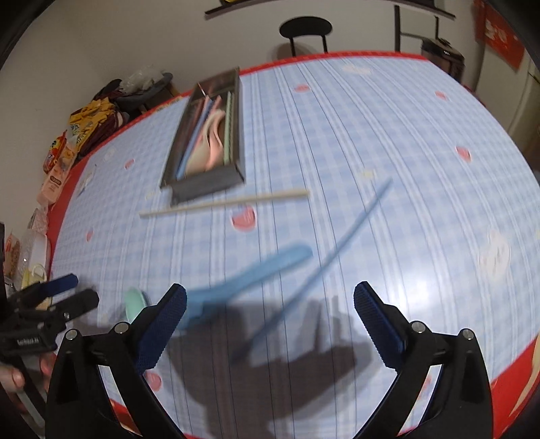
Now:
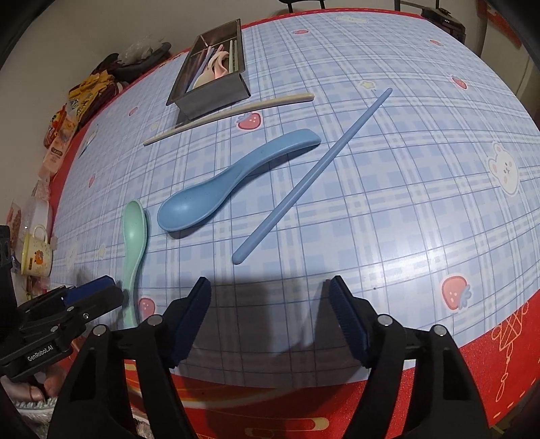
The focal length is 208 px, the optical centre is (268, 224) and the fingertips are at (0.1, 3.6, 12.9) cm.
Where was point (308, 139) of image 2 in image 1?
[299, 257]
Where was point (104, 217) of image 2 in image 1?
[104, 284]
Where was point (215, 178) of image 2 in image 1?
[210, 290]
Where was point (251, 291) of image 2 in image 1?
[245, 384]
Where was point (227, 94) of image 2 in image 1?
[221, 181]
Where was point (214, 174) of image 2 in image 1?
[209, 280]
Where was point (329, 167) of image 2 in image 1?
[317, 284]
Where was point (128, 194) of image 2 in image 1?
[127, 269]
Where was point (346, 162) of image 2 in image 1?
[334, 279]
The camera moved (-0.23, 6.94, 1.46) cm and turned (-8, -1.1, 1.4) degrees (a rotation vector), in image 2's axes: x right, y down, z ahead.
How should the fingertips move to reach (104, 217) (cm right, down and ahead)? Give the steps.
Match in image 1: (104, 284)
Lens distortion: too large to triangulate
Depth by eye: about 22.3 cm
Right of the camera: about -22.9 cm
Down from the camera: about -1.0 cm
From the fingertips = (right, down, depth) - fingertips = (-22.9, -1.0, 22.3) - (0.1, 3.6, 12.9) = (-23.0, -4.6, 9.4) cm
Would closing now pinch that exact spot? no
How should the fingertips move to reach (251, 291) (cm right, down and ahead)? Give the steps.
Match in image 1: (245, 384)
Lens distortion: too large to triangulate
Depth by eye: about 14.0 cm
Right of the camera: about -1.2 cm
Down from the camera: about 4.7 cm
From the fingertips = (right, down, depth) - fingertips = (-1.2, 4.7, 14.0) - (0.1, 3.6, 12.9) = (-1.3, 1.1, 1.1) cm
Would closing now pinch that exact spot? maybe
